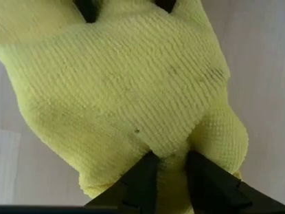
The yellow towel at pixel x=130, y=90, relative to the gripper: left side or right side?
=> left
